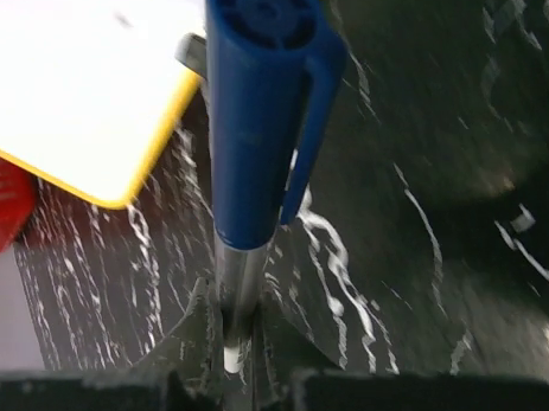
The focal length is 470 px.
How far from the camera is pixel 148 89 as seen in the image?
0.226m

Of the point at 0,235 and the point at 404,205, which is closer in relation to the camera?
the point at 404,205

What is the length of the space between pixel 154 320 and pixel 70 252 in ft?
0.655

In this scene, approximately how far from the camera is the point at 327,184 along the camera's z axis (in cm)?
19.0

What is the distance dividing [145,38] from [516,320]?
181 mm

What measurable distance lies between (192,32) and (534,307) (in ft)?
0.524

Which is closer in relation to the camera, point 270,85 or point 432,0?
point 270,85

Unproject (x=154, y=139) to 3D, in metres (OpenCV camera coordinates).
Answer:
(-0.065, -0.036, 0.250)

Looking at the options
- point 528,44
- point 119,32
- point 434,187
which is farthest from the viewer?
point 119,32

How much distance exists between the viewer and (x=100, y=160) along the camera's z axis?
275 mm

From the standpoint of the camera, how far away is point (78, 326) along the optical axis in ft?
1.737

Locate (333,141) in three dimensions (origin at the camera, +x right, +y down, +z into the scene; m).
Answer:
(0.023, -0.025, 0.184)

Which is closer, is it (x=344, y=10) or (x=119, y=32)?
(x=344, y=10)

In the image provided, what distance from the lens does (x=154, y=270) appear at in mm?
334

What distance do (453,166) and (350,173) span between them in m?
0.042

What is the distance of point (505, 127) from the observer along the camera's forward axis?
13.5cm

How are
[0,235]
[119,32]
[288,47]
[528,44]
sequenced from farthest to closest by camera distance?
[0,235] → [119,32] → [528,44] → [288,47]

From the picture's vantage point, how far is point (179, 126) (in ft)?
0.887

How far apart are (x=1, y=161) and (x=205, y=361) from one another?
1.858 feet

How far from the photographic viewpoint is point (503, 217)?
139mm

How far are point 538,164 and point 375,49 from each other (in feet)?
0.213

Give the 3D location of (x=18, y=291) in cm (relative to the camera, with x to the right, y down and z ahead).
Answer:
(-44.4, 14.9, 76.9)

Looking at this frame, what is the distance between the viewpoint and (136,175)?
276 millimetres
